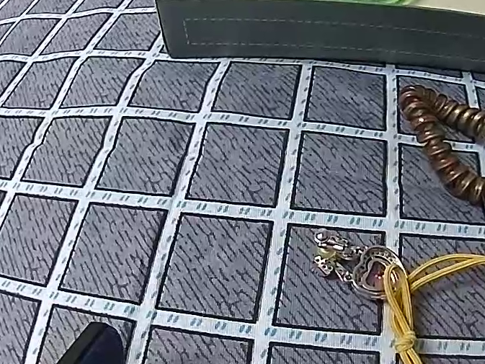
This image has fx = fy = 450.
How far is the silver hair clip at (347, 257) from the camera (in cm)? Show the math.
True size: about 2.5 cm
Edges: (316, 241), (383, 276)
Size in the image = sqrt((383 - 316)^2 + (276 - 241)^2) = 76 px
Depth = focal length * true size / size in the image = 450 * 2.5 / 76 = 14.8 cm
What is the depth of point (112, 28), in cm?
22.2
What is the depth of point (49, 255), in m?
0.147
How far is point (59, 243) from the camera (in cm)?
15.0
